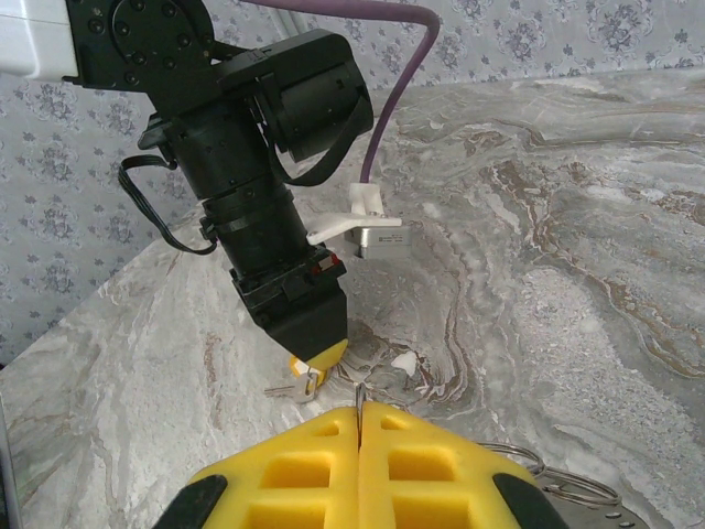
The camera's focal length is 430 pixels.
Q: How far is pixel (654,249) from where the picture was taken? Give it in centimetres.
A: It's about 30.0 cm away.
Q: How far is pixel (475,366) from where the picture was taken? Give it in centimetres.
A: It's about 29.5 cm away.
Q: How far is pixel (8,180) from where the picture was taken? Give it in centimetres.
A: It's about 58.8 cm away.
